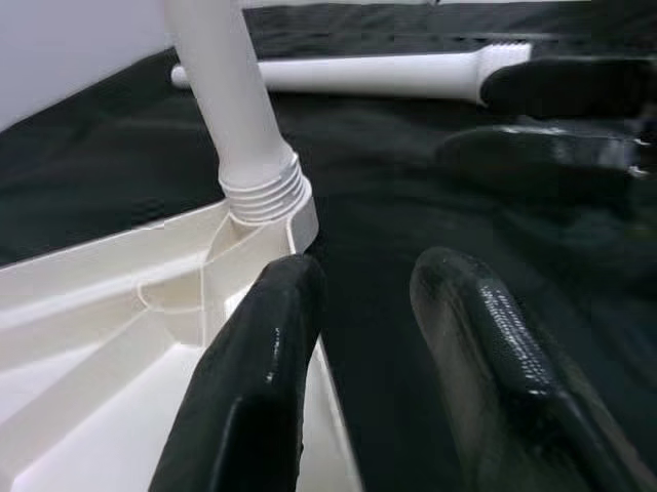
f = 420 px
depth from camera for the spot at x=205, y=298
About 20.9cm.
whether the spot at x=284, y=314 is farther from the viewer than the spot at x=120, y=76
No.
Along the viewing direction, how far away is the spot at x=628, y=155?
About 16.3cm.
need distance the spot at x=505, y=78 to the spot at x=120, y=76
About 44.3cm.
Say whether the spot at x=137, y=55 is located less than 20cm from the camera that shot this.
No.
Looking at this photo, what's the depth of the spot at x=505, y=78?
About 21.5cm.
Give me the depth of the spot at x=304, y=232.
About 24.1cm.
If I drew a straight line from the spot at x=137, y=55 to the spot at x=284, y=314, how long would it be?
About 57.8cm.
